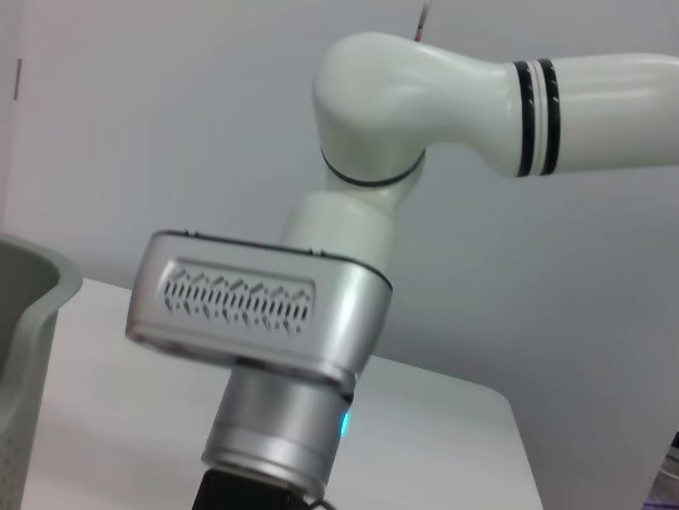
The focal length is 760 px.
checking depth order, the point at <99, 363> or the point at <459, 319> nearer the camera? the point at <99, 363>
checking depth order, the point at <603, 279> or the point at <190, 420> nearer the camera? the point at <190, 420>
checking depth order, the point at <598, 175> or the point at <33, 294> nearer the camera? the point at <33, 294>
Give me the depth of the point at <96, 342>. 68.3 centimetres
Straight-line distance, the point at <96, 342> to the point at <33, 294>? 33.7 centimetres
